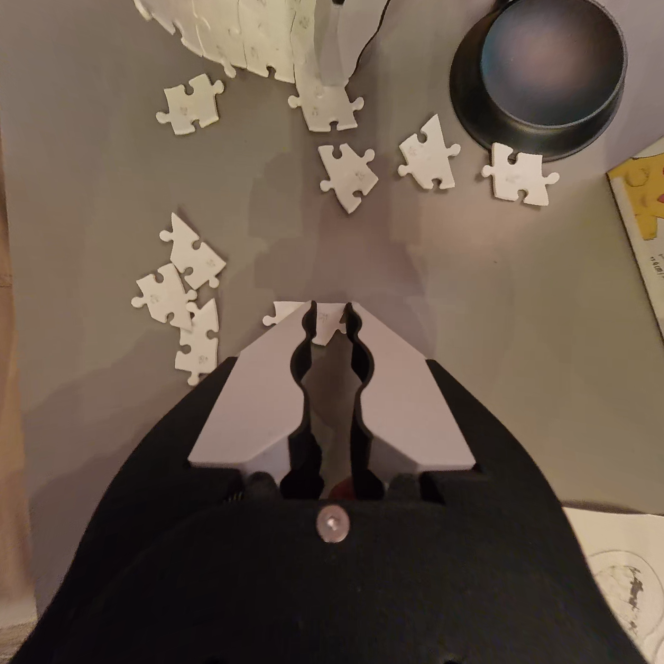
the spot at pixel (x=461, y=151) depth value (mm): 154
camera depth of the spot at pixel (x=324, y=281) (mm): 155
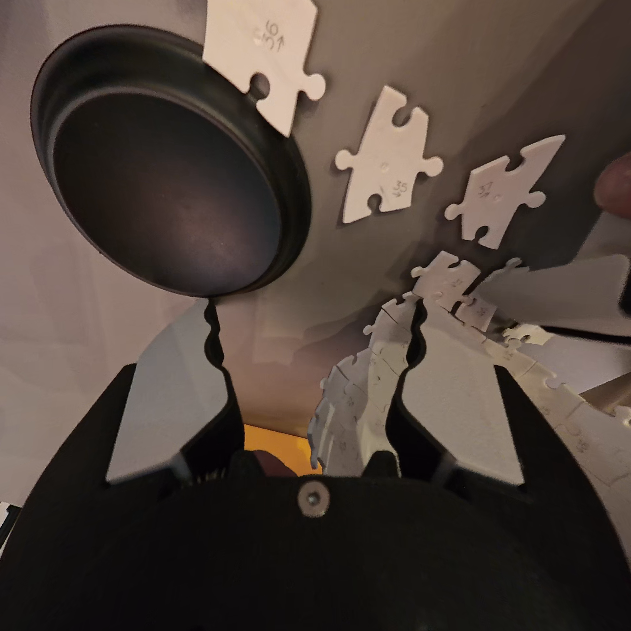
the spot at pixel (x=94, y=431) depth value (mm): 65
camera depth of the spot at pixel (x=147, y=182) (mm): 83
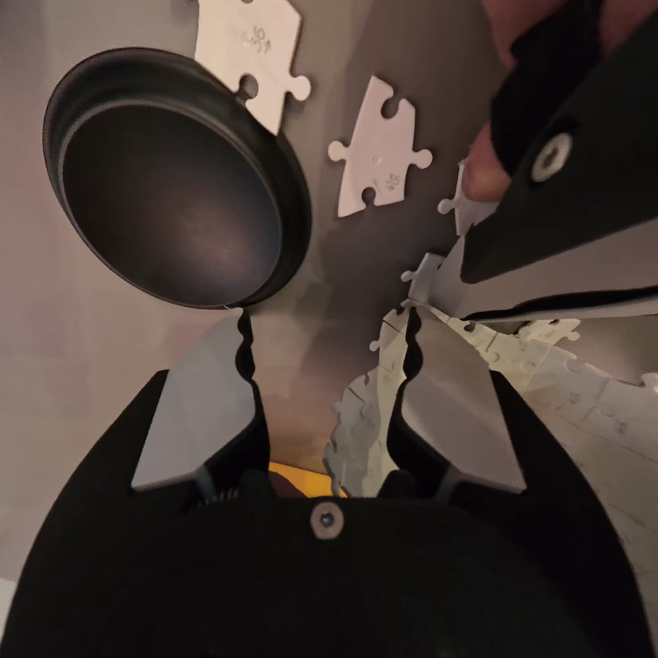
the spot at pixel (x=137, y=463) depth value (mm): 62
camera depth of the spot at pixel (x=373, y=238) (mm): 118
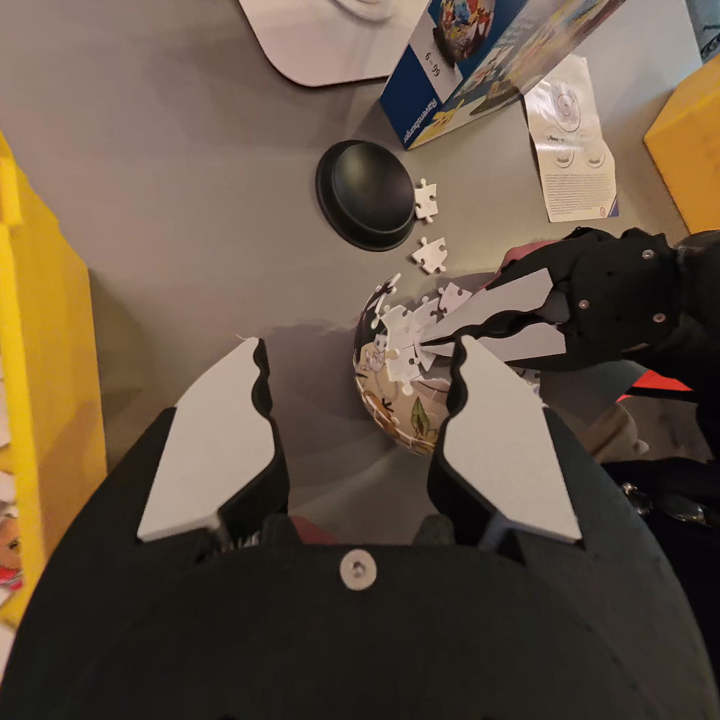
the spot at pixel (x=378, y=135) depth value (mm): 257
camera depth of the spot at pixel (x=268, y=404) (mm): 106
